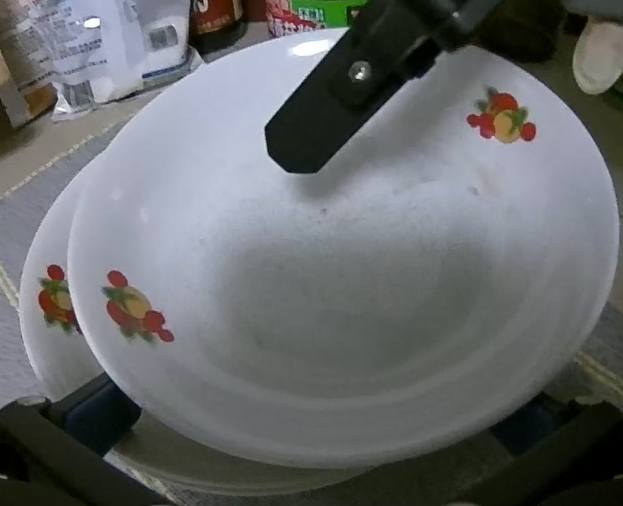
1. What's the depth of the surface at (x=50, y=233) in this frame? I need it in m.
I'd say 0.18m.
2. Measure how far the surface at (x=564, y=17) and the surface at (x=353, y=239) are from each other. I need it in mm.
I'd say 287mm.
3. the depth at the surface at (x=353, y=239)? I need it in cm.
It's about 18cm away.
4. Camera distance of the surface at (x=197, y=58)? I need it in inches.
About 13in.
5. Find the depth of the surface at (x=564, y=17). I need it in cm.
33cm.
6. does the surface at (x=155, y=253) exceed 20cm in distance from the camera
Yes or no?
No
